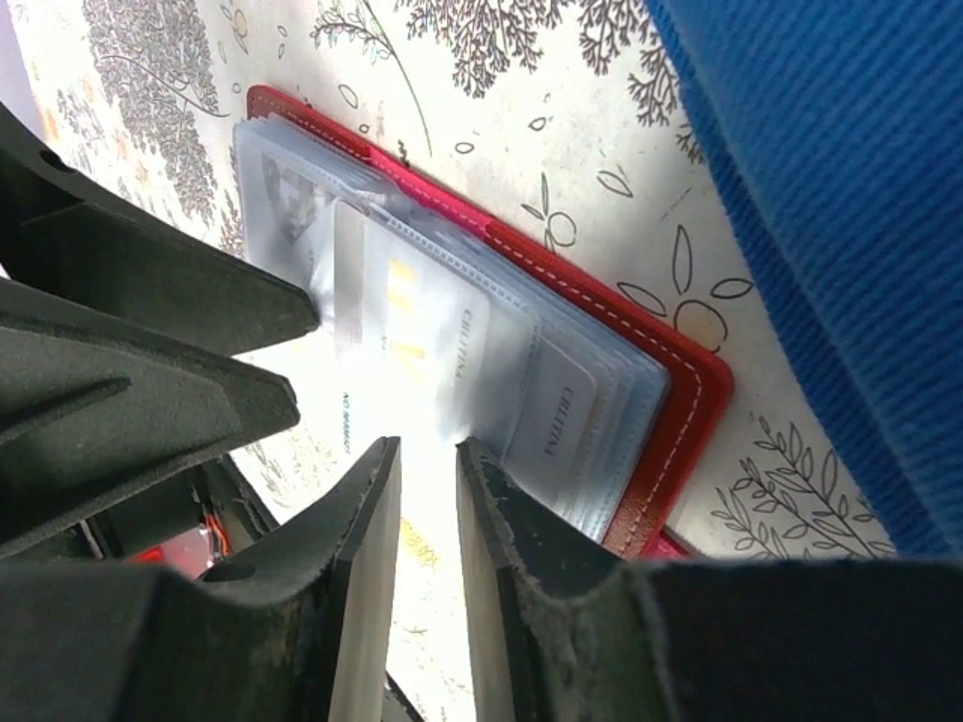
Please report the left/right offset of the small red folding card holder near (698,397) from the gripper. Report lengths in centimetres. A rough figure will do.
right by 5 cm
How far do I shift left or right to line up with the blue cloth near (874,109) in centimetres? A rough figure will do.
right by 4 cm
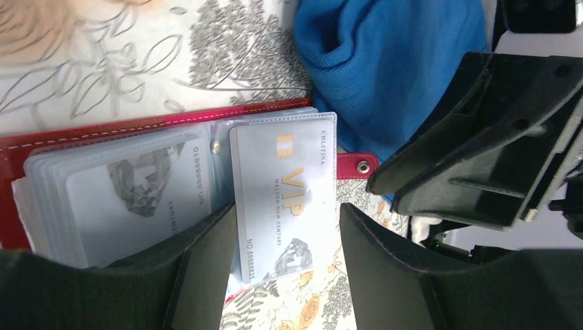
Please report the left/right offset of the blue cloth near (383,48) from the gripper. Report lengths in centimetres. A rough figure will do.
right by 6 cm
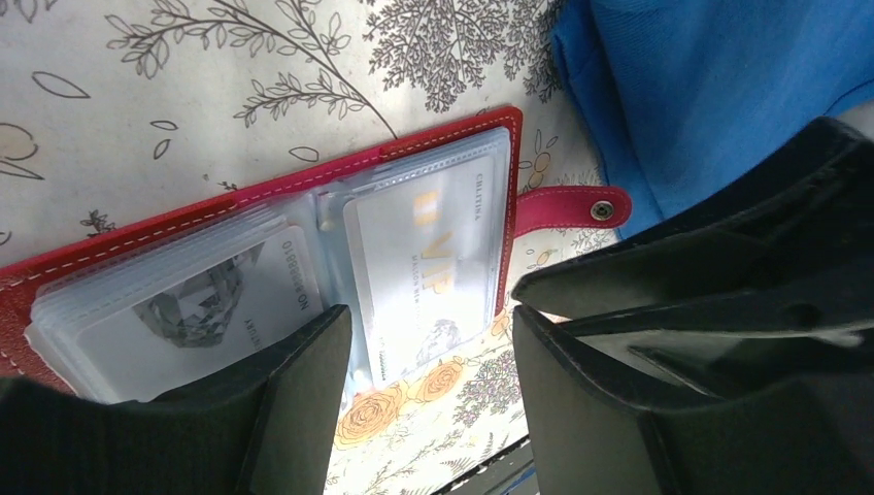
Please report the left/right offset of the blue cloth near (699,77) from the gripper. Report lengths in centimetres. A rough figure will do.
right by 10 cm
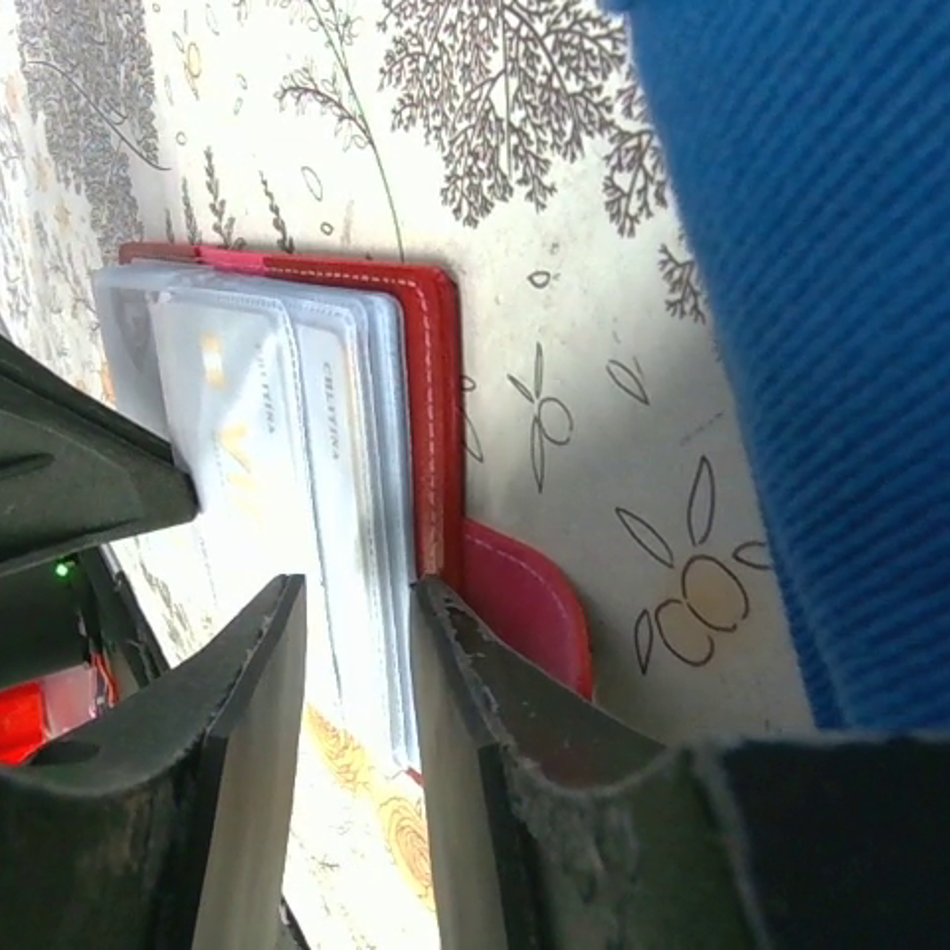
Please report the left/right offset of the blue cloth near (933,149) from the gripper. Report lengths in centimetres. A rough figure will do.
right by 3 cm
